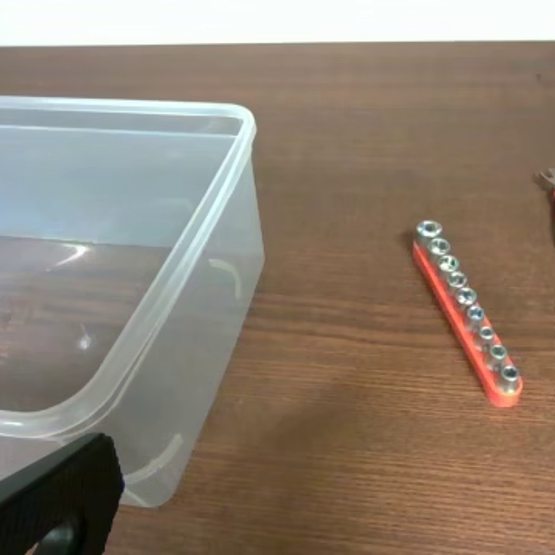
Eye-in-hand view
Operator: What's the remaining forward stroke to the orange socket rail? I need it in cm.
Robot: 12.5
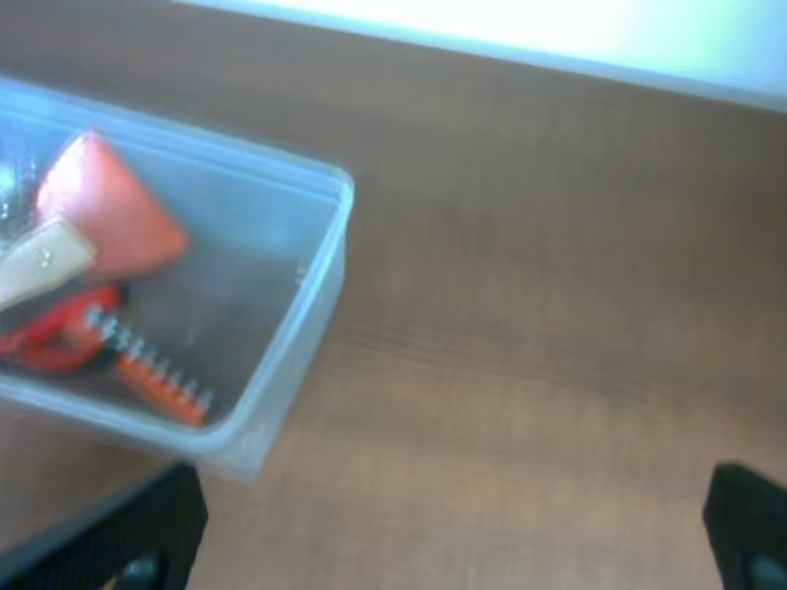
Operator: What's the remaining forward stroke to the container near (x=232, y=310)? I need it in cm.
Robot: 27.7
